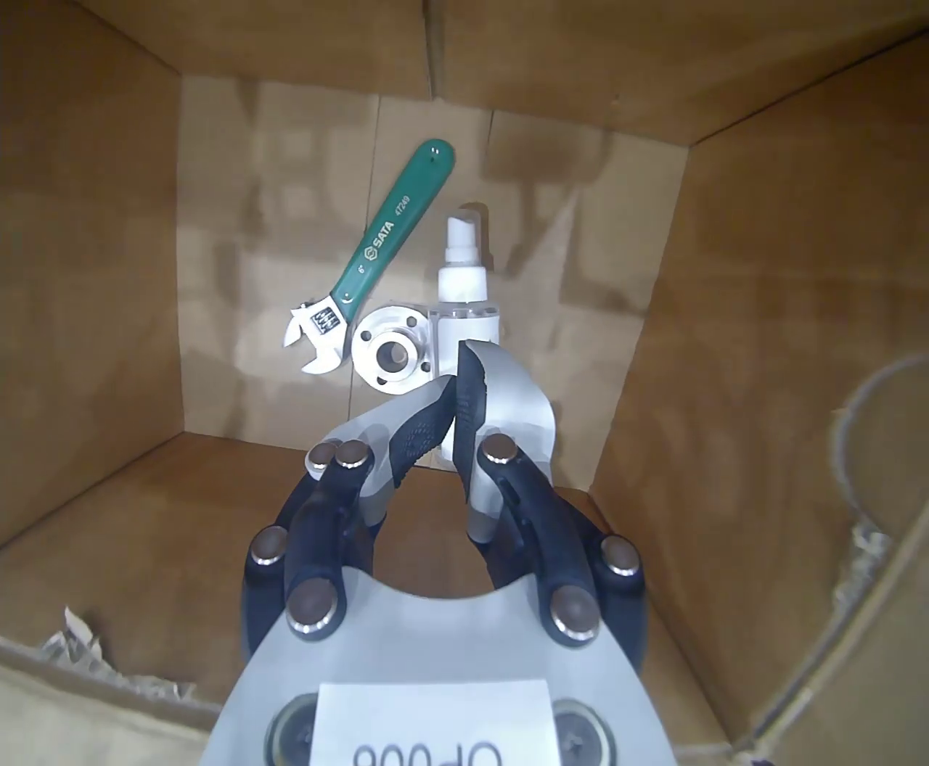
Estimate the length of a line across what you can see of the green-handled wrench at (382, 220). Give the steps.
True span ~ 13.6 cm
Opposite edges: (313, 346), (427, 140)
Span in pixels = sqrt((427 - 313)**2 + (346 - 140)**2) = 235 px
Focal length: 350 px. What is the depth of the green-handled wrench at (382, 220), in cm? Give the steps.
Distance from the camera = focal length * true span / span in pixels = 350 * 13.6 / 235 = 20.3 cm
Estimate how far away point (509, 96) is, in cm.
17.0
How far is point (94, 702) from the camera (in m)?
0.089
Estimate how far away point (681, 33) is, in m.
0.100
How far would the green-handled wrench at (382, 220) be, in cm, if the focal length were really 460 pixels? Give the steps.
Distance from the camera = focal length * true span / span in pixels = 460 * 13.6 / 235 = 26.6 cm
